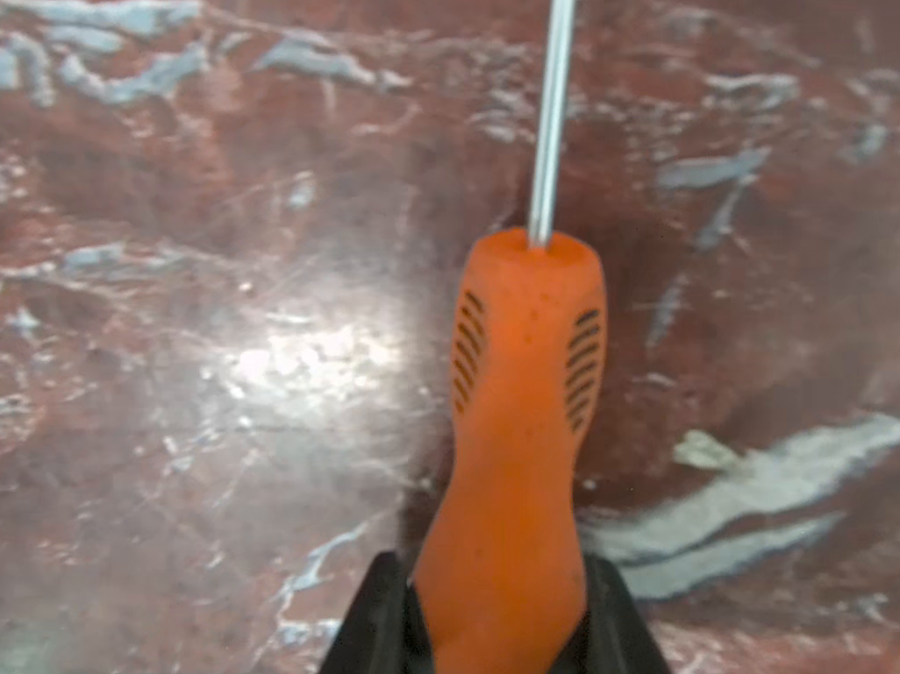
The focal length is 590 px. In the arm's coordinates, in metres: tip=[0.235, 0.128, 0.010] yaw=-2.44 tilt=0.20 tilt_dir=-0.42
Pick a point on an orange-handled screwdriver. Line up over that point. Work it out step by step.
Orange-handled screwdriver: pixel (499, 569)
Going straight down, the gripper lands at: (509, 589)
Offset right in the picture ≈ 0.000 m
Offset up in the picture ≈ 0.021 m
Picture right, in the arm's axes = (cos(yaw), sin(yaw)) = (cos(-2.44), sin(-2.44)) = (-0.764, -0.645)
Picture up, in the arm's axes = (-sin(yaw), cos(yaw)) = (0.645, -0.764)
Move = offset right × picture right + offset up × picture up = 0.000 × (-0.764, -0.645) + 0.021 × (0.645, -0.764) = (0.014, -0.016) m
Goal = tip + move = (0.235, 0.128) + (0.014, -0.016) = (0.249, 0.112) m
Length of the move = √(0.014² + (-0.016)²) = 0.021 m
Lined up to begin with (within 0.02 m)? 0.021 ≥ 0.02, so no
